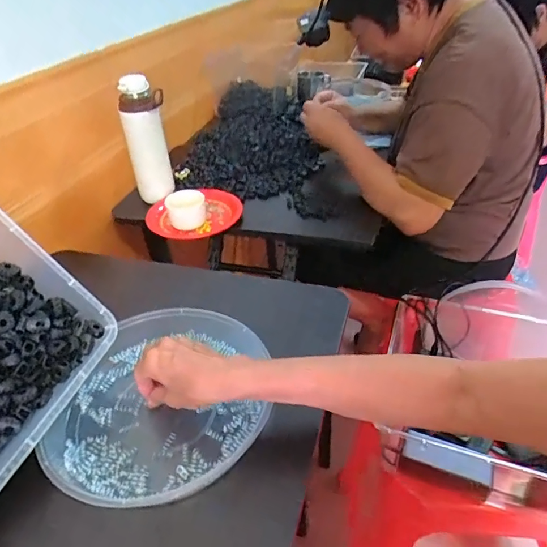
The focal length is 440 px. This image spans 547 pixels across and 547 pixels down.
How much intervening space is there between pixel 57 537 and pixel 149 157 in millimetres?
602

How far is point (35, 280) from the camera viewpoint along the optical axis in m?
0.46

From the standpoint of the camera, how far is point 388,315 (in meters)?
1.19

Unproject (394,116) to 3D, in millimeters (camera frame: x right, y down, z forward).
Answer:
(293, -377, 1060)

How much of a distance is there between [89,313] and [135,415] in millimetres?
120

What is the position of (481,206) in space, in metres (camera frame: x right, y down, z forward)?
(0.409, -0.131, 0.865)

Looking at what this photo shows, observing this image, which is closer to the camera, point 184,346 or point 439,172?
point 184,346

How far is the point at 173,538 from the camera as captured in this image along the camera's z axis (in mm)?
436

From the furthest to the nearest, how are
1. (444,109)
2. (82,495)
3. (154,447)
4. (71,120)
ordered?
(71,120) → (444,109) → (154,447) → (82,495)

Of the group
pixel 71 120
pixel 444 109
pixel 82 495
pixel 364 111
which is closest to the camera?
pixel 82 495

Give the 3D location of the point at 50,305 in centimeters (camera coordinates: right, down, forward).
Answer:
(-23.5, 3.4, 46.3)

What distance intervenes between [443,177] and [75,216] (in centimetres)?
72.5

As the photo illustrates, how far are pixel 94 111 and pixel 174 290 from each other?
43.3 centimetres

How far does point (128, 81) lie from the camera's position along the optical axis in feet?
2.39

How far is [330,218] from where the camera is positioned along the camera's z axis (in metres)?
0.80

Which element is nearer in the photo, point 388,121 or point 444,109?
point 444,109

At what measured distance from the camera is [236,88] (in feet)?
3.94

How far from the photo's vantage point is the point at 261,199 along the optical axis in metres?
0.85

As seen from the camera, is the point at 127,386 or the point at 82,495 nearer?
the point at 82,495

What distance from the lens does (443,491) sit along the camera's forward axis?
2.164ft

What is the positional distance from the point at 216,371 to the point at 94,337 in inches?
5.99

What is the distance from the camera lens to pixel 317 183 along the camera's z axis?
88.9 centimetres

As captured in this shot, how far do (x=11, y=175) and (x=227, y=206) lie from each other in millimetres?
399
